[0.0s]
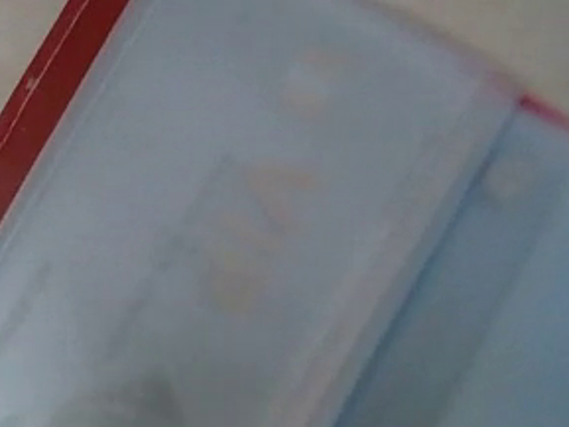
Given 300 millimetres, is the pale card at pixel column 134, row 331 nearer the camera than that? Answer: Yes.
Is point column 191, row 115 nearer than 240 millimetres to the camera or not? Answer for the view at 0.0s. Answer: Yes.
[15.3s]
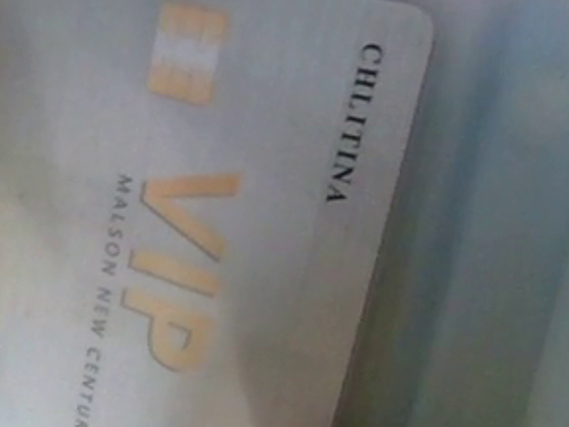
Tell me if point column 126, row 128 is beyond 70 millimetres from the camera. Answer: Yes.
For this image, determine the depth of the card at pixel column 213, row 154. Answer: Around 99 millimetres.
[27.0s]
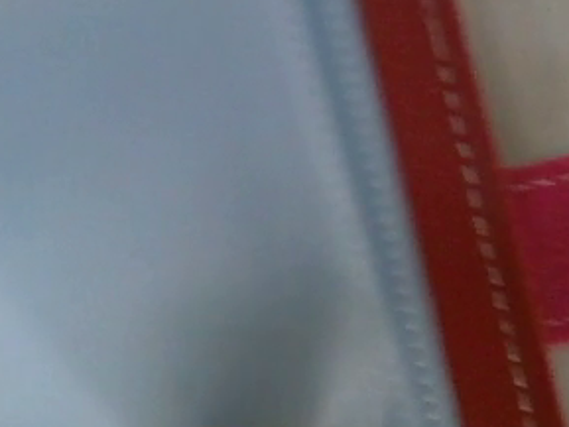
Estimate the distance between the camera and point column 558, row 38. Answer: Around 96 millimetres.
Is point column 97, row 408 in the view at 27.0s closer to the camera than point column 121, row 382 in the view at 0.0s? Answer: Yes.
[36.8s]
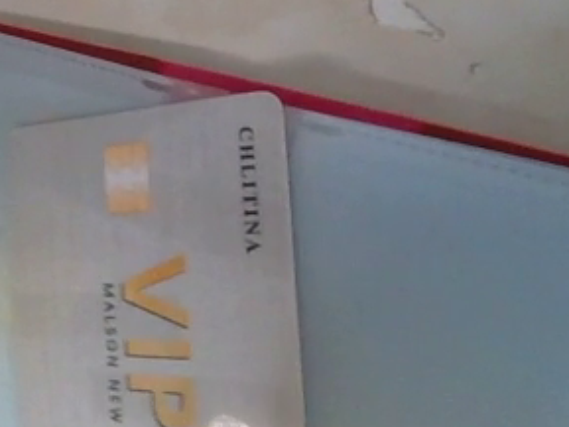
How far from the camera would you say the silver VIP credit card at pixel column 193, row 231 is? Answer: Around 119 millimetres.
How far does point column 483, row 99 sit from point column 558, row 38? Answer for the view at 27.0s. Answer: Around 11 millimetres.
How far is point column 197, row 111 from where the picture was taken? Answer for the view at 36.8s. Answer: Around 118 millimetres.
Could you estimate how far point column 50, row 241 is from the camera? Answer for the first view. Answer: Around 125 millimetres.
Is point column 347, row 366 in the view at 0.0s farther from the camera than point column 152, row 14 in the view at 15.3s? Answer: Yes.
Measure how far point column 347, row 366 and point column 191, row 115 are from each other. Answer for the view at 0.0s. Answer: Around 48 millimetres.
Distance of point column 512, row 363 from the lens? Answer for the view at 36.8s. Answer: Around 105 millimetres.
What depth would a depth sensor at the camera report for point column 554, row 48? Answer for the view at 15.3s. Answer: Around 84 millimetres.
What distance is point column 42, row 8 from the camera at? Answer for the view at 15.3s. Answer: Around 107 millimetres.
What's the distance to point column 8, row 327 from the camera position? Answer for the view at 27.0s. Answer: Around 103 millimetres.
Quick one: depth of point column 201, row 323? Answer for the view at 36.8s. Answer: Around 120 millimetres.
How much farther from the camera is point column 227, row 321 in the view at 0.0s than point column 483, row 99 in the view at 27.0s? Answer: 29 millimetres.
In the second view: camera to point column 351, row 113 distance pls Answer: Around 92 millimetres.
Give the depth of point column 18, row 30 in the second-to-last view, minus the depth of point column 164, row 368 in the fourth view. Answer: -21 millimetres.
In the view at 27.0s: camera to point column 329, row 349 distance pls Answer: Around 99 millimetres.
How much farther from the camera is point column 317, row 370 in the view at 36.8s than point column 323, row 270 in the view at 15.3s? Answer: 20 millimetres.
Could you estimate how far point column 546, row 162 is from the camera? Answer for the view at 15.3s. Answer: Around 85 millimetres.
